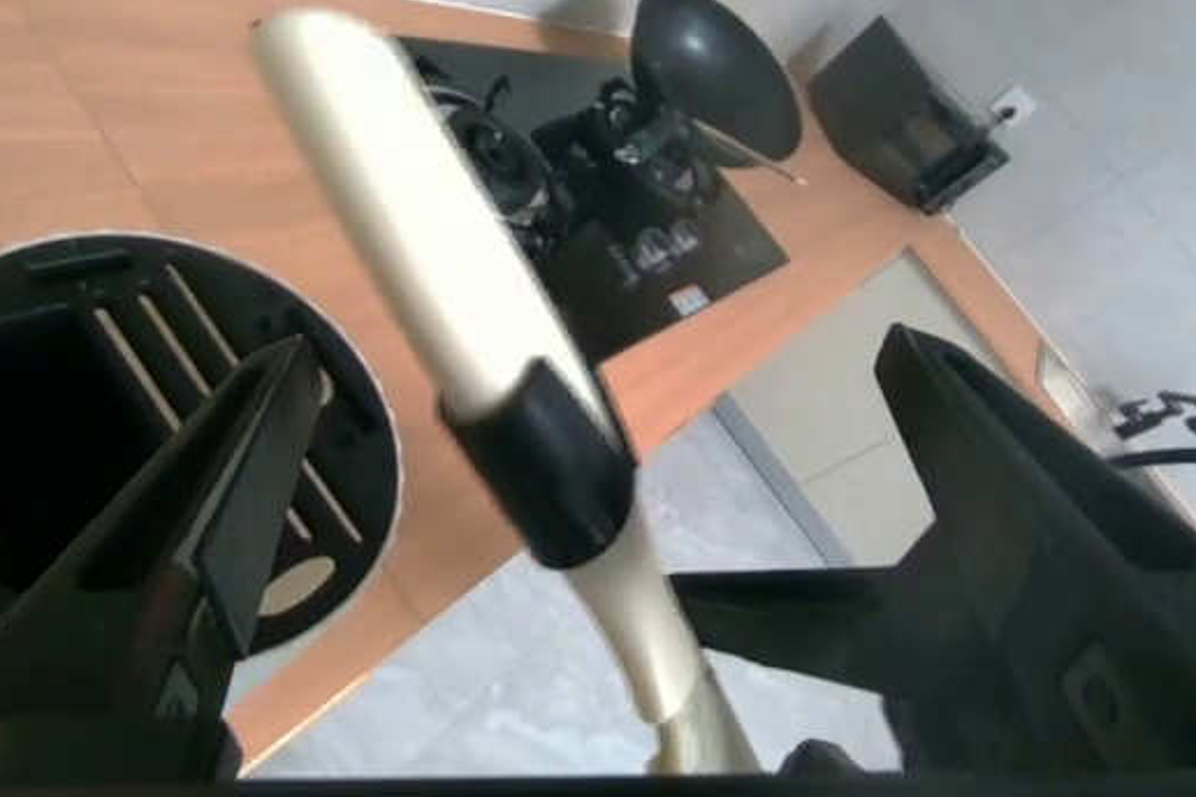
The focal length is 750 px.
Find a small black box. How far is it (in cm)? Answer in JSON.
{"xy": [916, 105], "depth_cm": 154.3}
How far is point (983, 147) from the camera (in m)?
1.626
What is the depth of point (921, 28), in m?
1.711
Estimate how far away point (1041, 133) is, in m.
1.649
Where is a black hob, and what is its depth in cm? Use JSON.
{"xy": [666, 256], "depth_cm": 91.3}
